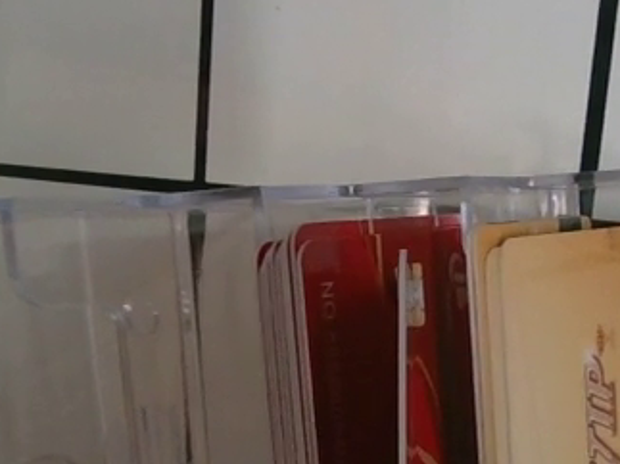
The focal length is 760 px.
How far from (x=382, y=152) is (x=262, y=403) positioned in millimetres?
72

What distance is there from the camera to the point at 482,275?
11.5 centimetres

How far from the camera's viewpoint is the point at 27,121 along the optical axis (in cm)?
23.4

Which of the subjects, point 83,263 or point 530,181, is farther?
point 83,263

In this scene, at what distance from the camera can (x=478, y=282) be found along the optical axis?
0.115 meters

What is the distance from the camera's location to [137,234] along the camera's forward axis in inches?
8.50

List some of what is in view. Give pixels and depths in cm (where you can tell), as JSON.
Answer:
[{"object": "red card", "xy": [348, 397], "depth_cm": 10.7}, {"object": "clear tray", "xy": [50, 336]}, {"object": "orange-yellow card", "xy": [571, 397], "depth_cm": 12.1}]

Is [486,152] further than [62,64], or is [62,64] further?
[62,64]

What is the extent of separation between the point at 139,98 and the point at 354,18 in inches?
2.58

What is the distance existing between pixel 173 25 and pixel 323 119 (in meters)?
0.051

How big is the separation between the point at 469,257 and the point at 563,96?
0.064 m

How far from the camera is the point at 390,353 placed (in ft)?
0.357

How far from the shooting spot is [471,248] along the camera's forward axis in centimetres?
11.6

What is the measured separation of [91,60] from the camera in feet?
0.727

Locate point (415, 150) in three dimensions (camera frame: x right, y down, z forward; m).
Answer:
(0.025, -0.019, 0.178)

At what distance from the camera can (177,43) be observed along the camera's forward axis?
0.682ft

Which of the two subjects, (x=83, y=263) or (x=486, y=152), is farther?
(x=83, y=263)

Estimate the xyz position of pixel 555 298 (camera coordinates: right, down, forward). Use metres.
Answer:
(0.040, 0.011, 0.119)
